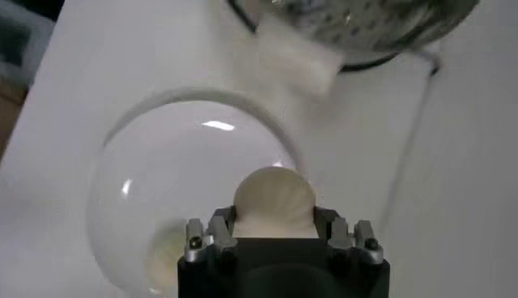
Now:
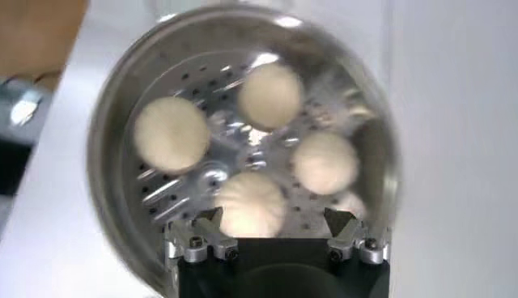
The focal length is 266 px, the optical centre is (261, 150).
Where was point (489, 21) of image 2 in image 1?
out of view
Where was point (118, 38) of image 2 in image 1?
out of view
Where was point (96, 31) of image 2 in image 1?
out of view
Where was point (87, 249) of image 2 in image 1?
[142, 30]
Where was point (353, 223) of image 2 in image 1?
on the gripper
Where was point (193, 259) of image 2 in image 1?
on the gripper
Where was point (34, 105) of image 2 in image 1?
out of view
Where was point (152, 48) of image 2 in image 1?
out of view
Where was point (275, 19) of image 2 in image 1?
out of view
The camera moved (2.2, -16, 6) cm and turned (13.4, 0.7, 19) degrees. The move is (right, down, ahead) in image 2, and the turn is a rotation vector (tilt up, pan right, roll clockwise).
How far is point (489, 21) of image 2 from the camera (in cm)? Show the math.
In image 1: out of view, so can't triangulate
Depth ≈ 41.9 cm
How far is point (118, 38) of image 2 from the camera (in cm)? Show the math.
In image 1: out of view, so can't triangulate
Depth ≈ 46.1 cm
